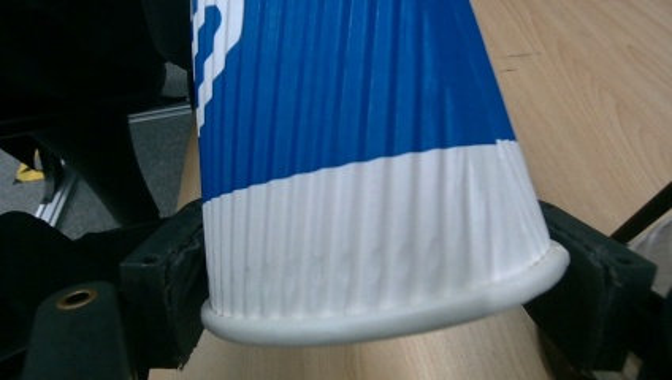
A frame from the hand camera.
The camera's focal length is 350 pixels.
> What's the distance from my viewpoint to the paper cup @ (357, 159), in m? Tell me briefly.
The z-distance from the camera to the paper cup @ (357, 159) is 0.051 m.
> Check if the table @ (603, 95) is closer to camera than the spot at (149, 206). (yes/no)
yes
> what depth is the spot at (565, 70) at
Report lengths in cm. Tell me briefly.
The distance between the lens and the spot at (565, 70) is 31.1 cm.
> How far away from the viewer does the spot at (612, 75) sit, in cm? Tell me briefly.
The distance between the lens and the spot at (612, 75) is 30.1 cm.
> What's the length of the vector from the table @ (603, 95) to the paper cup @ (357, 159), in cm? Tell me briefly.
The 3D distance between the table @ (603, 95) and the paper cup @ (357, 159) comes to 33.3 cm.
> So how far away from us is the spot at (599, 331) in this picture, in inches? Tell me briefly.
From the viewpoint of this photo, the spot at (599, 331) is 2.5 in away.
